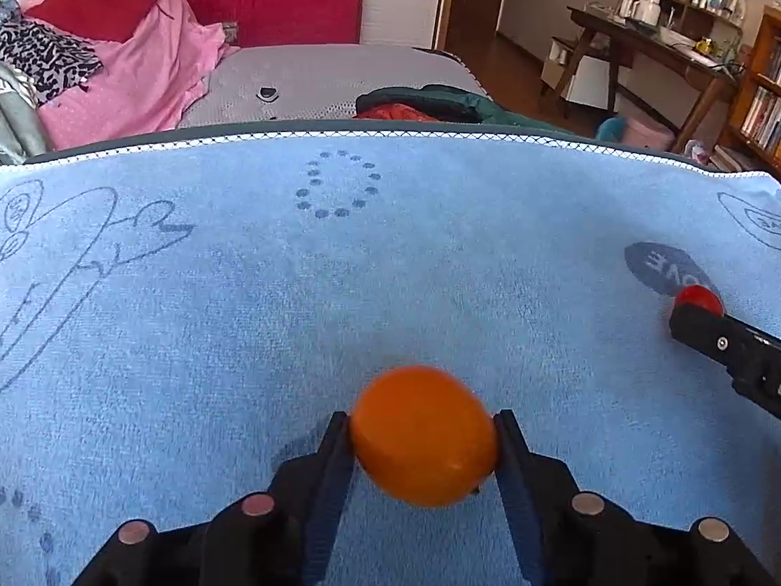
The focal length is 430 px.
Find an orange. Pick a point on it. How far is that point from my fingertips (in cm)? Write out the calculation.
Where the fingertips would meet: pixel (422, 424), depth ≈ 13.1 cm
Orange: pixel (425, 439), depth ≈ 10.3 cm
Ahead = object depth − fingertip depth = 10.3 − 13.1 = -2.8 cm
Right of the fingertips ≈ 0.1 cm
Down from the fingertips ≈ -0.4 cm
Straight-line distance = √(ahead² + right² + down²) = √((-2.8)² + 0.1² + (-0.4)²) = 2.8 cm
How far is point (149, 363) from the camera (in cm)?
14.0
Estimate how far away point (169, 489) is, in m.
0.114
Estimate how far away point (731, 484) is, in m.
0.141
